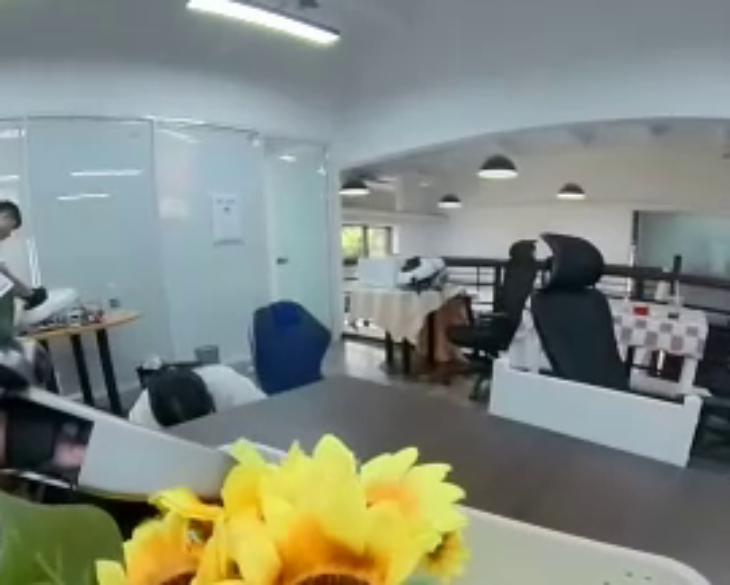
the spot at 119,95 distance to camera ... 10.5 feet.
line length the spot at 604,106 to the spot at 329,122 ... 9.6 feet.
camera proximity the spot at 631,400 vs the spot at 688,494 ... The spot at 688,494.
camera-to-spot at 373,246 distance ... 19.5 feet.
depth offset the spot at 329,122 relative to the spot at 604,106 ... 6.1 feet.
the spot at 82,456 camera depth ... 0.4 feet.
